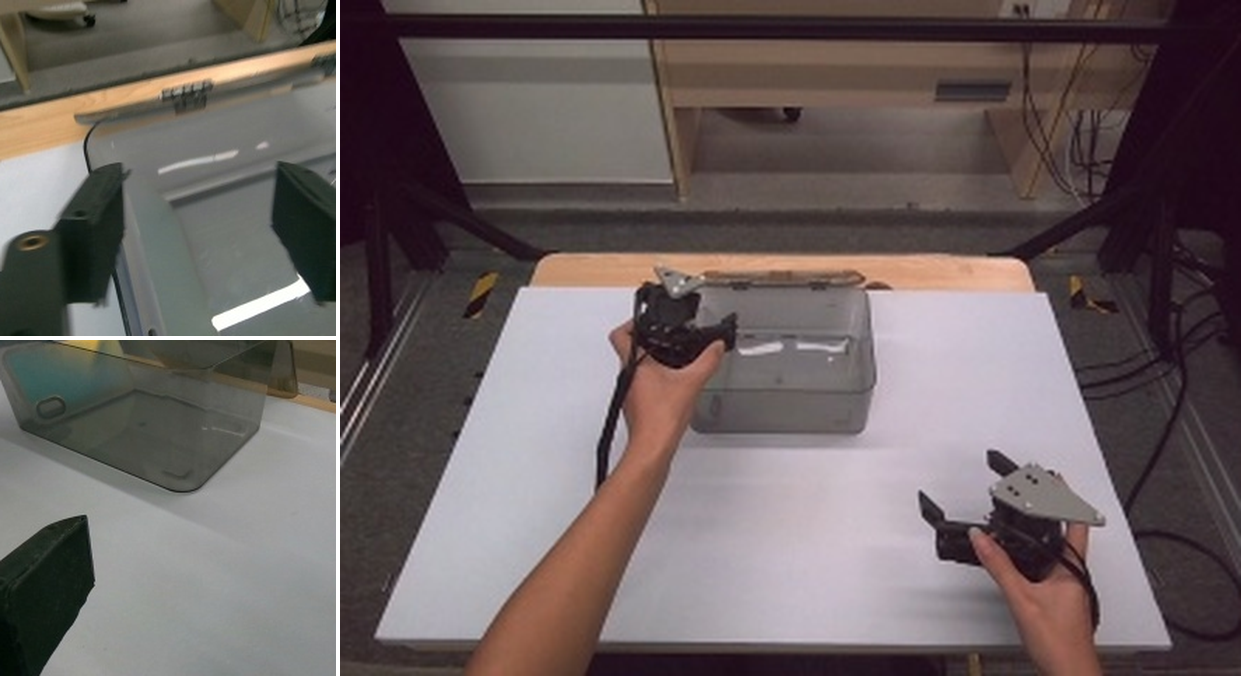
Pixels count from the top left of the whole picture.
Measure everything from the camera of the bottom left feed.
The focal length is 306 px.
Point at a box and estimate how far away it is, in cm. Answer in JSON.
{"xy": [139, 417], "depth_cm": 22.3}
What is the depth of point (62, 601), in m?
0.076
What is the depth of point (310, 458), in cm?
30.4
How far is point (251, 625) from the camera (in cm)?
16.6
